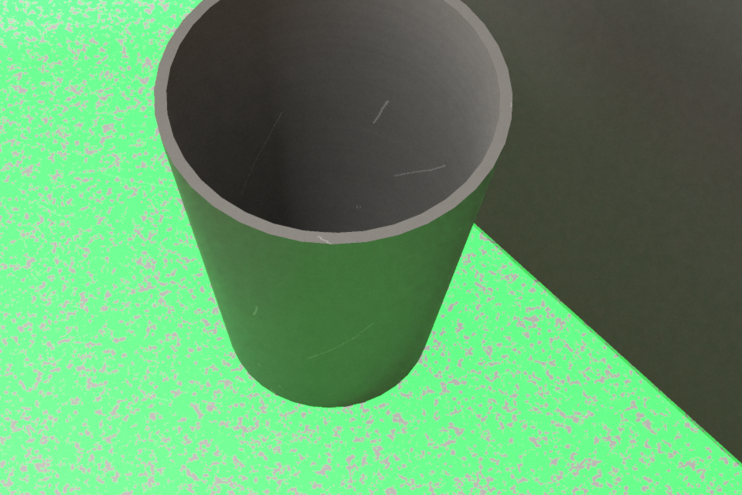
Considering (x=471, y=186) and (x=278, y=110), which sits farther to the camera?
(x=278, y=110)

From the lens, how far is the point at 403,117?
452 mm

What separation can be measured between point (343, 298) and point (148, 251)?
0.380 feet

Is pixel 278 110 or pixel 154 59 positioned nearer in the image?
pixel 278 110

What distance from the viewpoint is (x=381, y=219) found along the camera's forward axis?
0.488 meters

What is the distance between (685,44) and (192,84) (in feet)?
0.679

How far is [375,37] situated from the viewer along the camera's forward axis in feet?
1.424

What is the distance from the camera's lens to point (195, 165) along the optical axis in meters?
0.426

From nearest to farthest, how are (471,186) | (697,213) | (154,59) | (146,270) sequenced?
(471,186)
(146,270)
(154,59)
(697,213)

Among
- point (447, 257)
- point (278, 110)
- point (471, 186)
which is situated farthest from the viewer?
point (278, 110)

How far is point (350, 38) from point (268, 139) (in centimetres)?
4.2

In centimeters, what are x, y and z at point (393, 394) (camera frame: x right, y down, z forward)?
(0.6, 4.3, 47.6)

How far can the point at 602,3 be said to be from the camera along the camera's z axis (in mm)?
575

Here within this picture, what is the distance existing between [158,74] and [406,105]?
8.0 cm

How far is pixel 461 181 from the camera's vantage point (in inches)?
17.14

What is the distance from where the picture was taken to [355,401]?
471 millimetres

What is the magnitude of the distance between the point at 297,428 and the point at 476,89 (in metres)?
0.117

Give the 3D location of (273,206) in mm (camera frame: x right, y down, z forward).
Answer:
(-29, -12, 482)

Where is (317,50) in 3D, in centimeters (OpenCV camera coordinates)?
(-1.4, -5.3, 43.9)

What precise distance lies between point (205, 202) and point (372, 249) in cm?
4.0

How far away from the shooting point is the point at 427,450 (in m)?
0.467

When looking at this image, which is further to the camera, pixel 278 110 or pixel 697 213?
pixel 697 213

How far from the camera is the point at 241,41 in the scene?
425 millimetres
